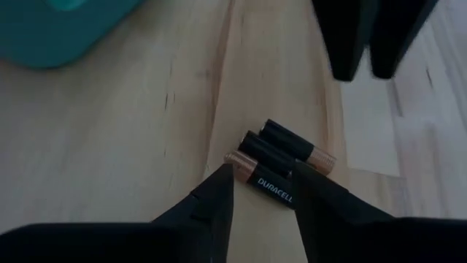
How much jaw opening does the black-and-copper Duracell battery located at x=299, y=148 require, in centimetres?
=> 1.3 cm.
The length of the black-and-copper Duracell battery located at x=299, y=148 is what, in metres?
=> 0.051 m.
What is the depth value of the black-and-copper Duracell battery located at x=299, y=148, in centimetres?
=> 14.4 cm.
